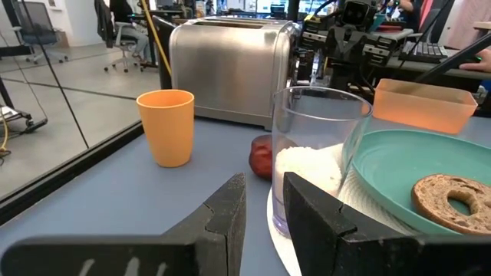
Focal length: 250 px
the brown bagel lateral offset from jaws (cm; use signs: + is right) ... +24
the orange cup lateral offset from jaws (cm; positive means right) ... -12
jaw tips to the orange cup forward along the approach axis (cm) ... 23
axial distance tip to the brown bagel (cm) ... 18
